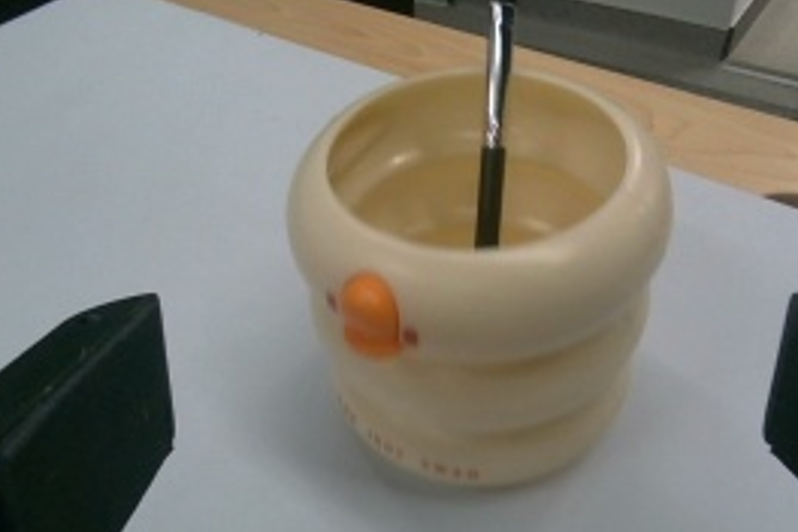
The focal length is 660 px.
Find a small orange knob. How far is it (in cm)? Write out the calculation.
Position in the image: (370, 312)
Edges: (365, 272), (375, 353)
Span in the image = √((375 − 365)² + (353 − 272)²) = 82 px
Physical span ≈ 1.9 cm
Depth = focal length × physical span ÷ span in the image = 660 × 1.9 ÷ 82 = 15.3 cm
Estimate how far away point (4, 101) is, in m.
0.412
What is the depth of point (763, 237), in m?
0.274
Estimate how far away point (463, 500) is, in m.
0.210
